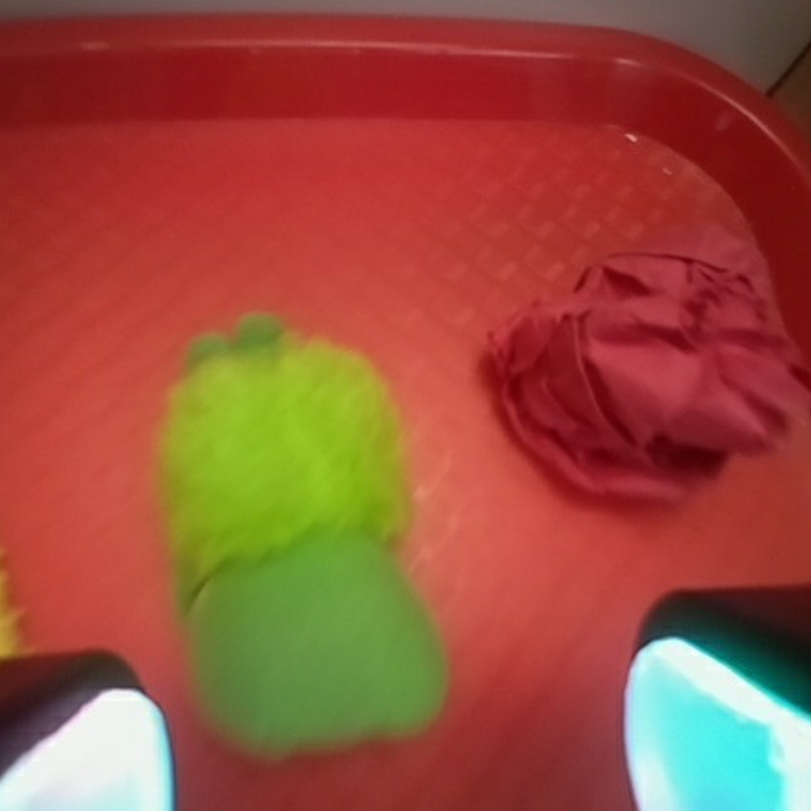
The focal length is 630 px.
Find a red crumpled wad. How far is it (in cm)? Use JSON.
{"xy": [650, 372], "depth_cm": 10.1}
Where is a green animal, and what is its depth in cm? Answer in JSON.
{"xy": [290, 531], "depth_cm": 8.9}
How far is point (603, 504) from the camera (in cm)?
13.0
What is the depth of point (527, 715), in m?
0.116
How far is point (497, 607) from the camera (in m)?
0.121
